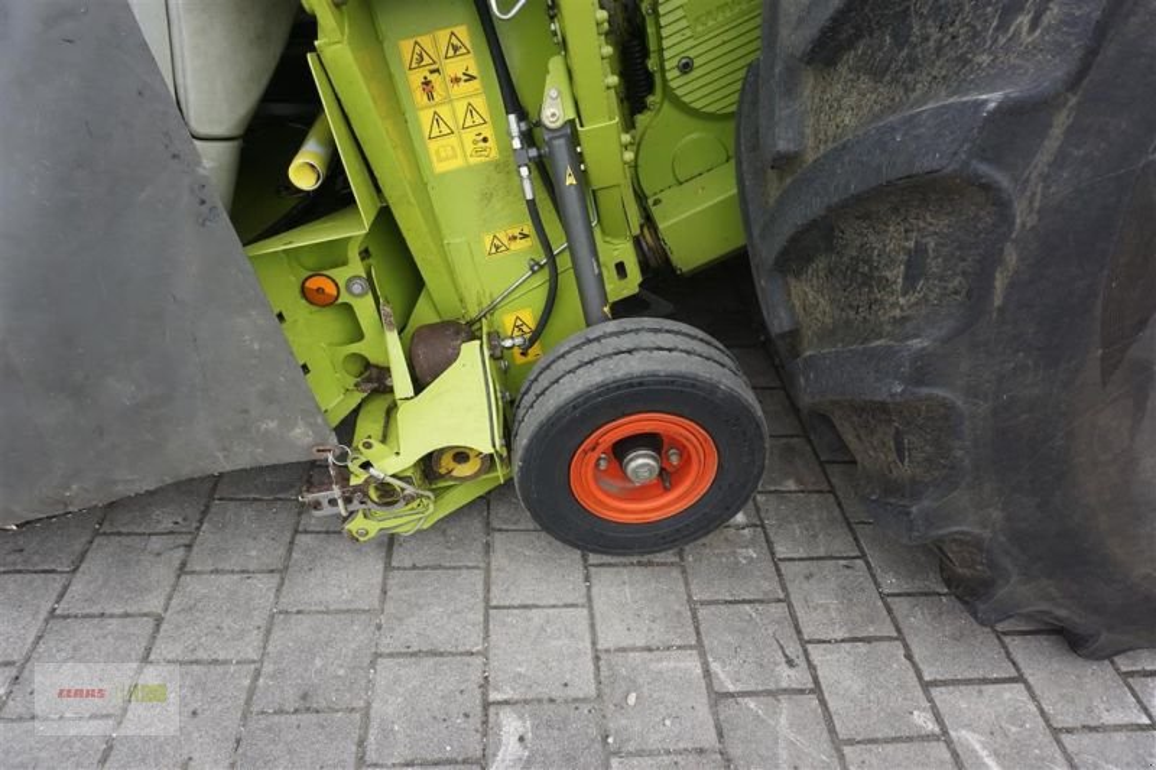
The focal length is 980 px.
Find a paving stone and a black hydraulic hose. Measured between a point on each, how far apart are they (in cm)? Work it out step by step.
Paving stone: at (1071, 681), depth ≈ 159.5 cm
Black hydraulic hose: at (549, 276), depth ≈ 162.6 cm
Difference in the image plane ≈ 107.6 cm
Depth difference = 162.6 − 159.5 = 3.1 cm
Distance = √(difference in the image plane² + depth difference²) = √(107.6² + 3.1²) = 107.6 cm
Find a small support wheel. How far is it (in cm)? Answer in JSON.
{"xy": [637, 437], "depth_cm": 160.4}
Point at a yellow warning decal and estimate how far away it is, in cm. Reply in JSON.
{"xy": [451, 97], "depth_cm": 150.3}
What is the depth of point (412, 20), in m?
1.447
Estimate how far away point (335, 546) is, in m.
1.767
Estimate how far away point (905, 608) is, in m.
1.675
